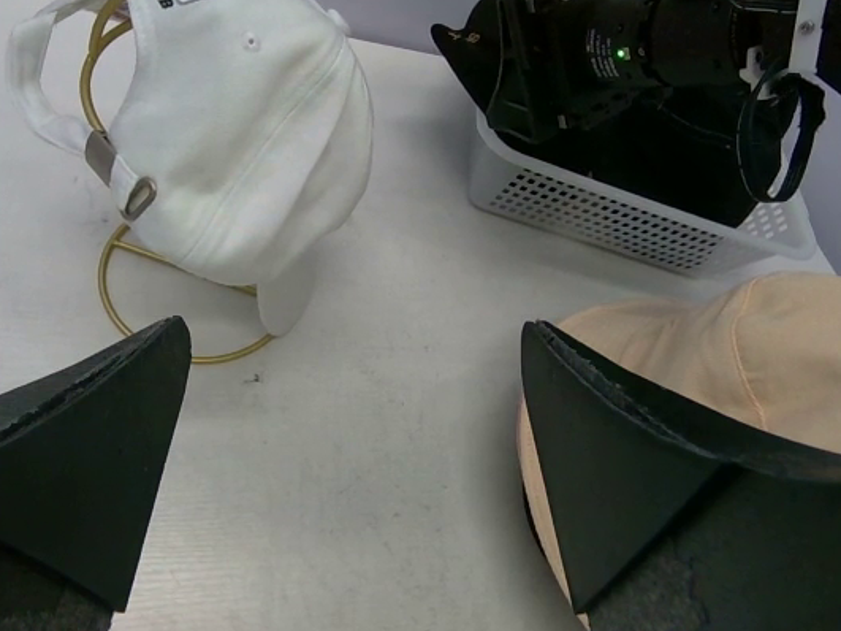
1. What displacement of the white basket located at (517, 187), in camera-frame left/right, up/down and forward/back, would make it coincide with the white cap located at (246, 110)? In centimeters, please. Positive means right and up and forward.
[-18.0, 0.3, -27.3]
2. From the camera's perspective, does the hand sit right or left of the tan hat located at (784, 354)?
left
3. The white basket located at (517, 187) is staying where it is; to get the tan hat located at (784, 354) there, must it go farther from the camera or closer to it?
farther
4. To put the white basket located at (517, 187) at the tan hat located at (784, 354), which way in the frame must it move? Answer with up or down.
down
